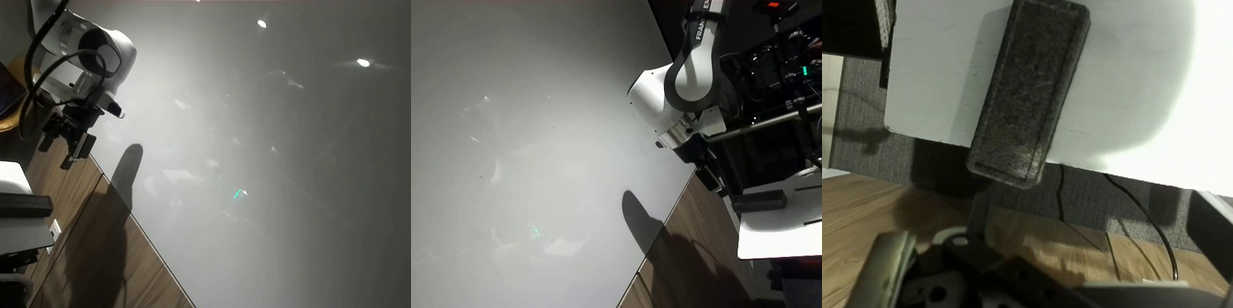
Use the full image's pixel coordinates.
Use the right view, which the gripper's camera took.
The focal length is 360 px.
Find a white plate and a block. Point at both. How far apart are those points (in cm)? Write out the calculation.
White plate: at (1141, 54), depth ≈ 25.7 cm
Block: at (1029, 88), depth ≈ 24.7 cm
Offset across the image ≈ 8.5 cm
Depth offset = 25.7 − 24.7 = 1.0 cm
Total distance = √(offset across the image² + depth offset²) = √(8.5² + 1.0²) = 8.6 cm
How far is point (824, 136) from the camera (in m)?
1.302
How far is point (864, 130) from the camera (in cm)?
129.9
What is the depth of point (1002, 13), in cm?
26.8
